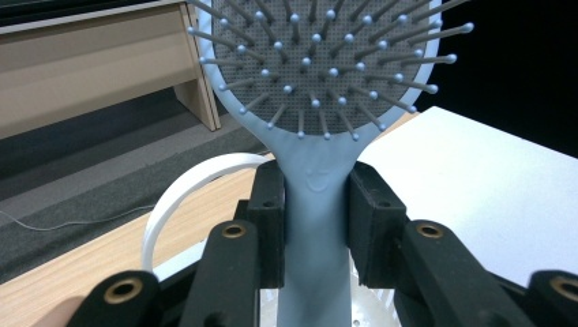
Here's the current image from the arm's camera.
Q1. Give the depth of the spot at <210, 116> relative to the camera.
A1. Approximately 1.670 m.

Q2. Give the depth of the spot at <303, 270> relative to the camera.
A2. Approximately 0.096 m.

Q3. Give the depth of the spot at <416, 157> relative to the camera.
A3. Approximately 0.374 m.

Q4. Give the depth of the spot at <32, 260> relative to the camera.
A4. Approximately 1.089 m.

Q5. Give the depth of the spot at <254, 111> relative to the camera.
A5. Approximately 0.085 m.

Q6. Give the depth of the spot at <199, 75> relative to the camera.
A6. Approximately 1.543 m.

